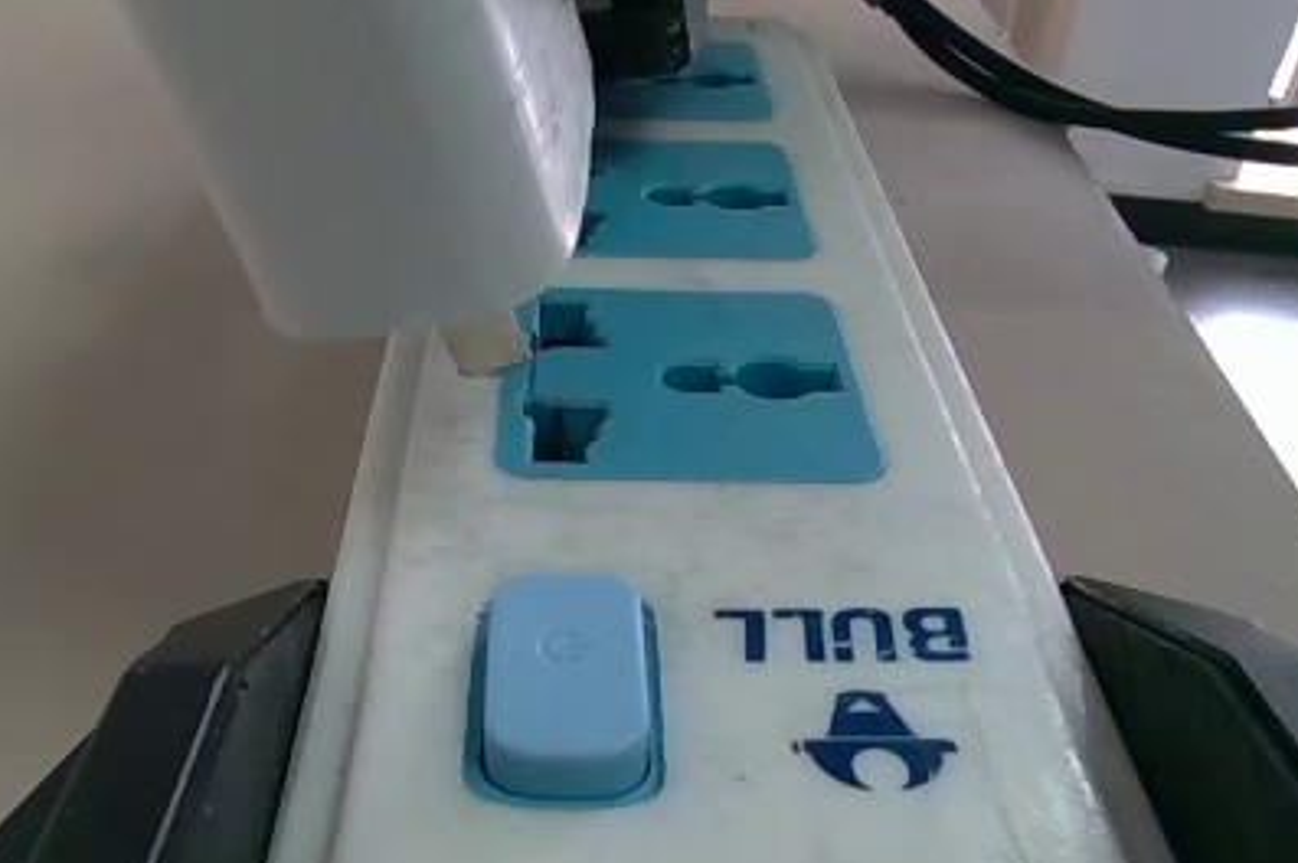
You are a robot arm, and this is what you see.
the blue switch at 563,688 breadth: 1.1 centimeters
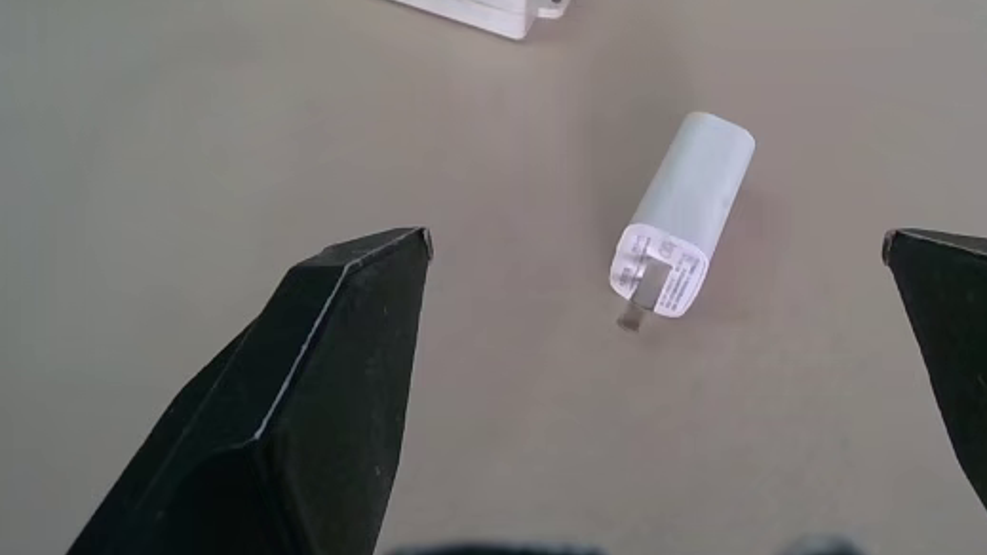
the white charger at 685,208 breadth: 2.3 centimeters
